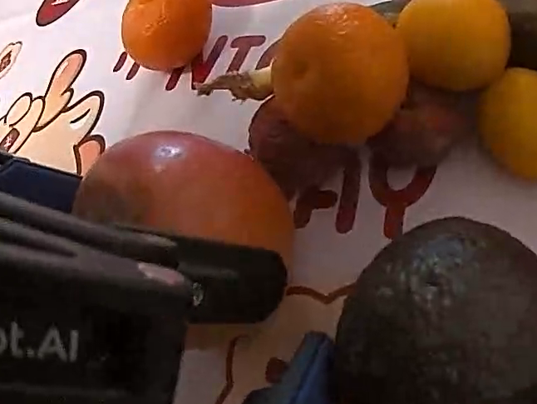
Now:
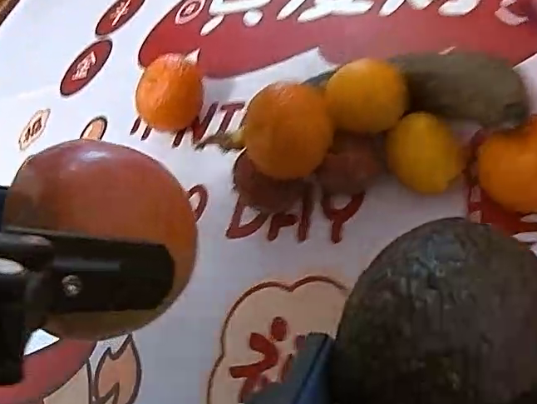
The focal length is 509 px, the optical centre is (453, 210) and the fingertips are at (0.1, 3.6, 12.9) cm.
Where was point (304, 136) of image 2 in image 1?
[371, 82]
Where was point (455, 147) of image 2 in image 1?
out of view
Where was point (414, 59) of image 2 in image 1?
out of view
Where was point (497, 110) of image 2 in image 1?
out of view
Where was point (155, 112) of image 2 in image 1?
[144, 42]
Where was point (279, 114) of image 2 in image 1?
[334, 50]
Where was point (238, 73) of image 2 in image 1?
[258, 1]
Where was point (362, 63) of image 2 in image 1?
out of view
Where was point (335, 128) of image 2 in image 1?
[410, 77]
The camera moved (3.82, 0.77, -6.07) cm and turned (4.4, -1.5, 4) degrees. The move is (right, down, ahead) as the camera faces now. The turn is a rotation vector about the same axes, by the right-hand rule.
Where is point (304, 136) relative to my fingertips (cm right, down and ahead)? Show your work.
Match in image 1: (371, 82)
Lens distortion: small
Without the rotation = (371, 82) rotated by (-4.4, 1.5, -4) degrees = (379, 129)
Disparity in x = 379 - 304 = 75 px
Pixels from centre = 379 - 453 = -74 px
Depth = (focal length * move right - pixels from centre * move ahead) / disparity = (509 * 3.82 - (-74) * (-6.07)) / 75 = (1944.38 - 449.18) / 75 = 1495.2 / 75 = 19.9 cm
Right of the camera ~ -6.0 cm
Down from the camera ~ -3.0 cm
Offset = (right, down, depth) - fingertips = (-6.0, -3.0, 19.9) - (0.1, 3.6, 12.9) = (-6.1, -6.6, 7.0) cm
Would the fingertips close on that exact spot? no
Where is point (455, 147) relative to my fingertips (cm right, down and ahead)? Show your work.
Match in image 1: out of view, so can't triangulate
Depth ~ 21.3 cm
Right of the camera = (x - centre x) * depth / focal length = (455 - 453) * 21.3 / 509 = 0.1 cm
Down from the camera = (y - centre y) * depth / focal length = (147 - 210) * 21.3 / 509 = -2.6 cm
Offset = (right, down, depth) - fingertips = (0.1, -2.6, 21.3) - (0.1, 3.6, 12.9) = (0.0, -6.2, 8.4) cm
Would the fingertips close on that exact spot? no
